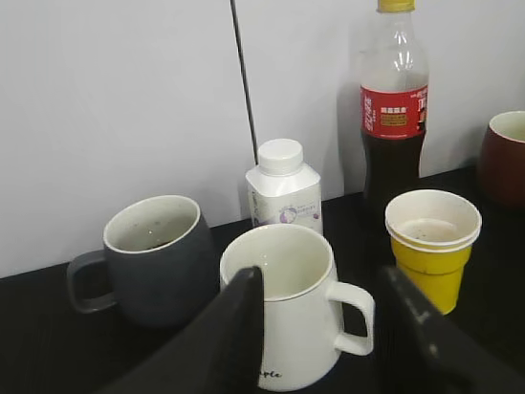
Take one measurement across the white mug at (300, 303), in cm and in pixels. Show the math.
Physical span: about 11.1 cm
Edge pixels: (270, 225), (327, 372)
Span in pixels = sqrt((327 - 270)^2 + (372 - 225)^2) = 158 px
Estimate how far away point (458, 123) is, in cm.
54.0
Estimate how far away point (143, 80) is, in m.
0.41
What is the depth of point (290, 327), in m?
0.30
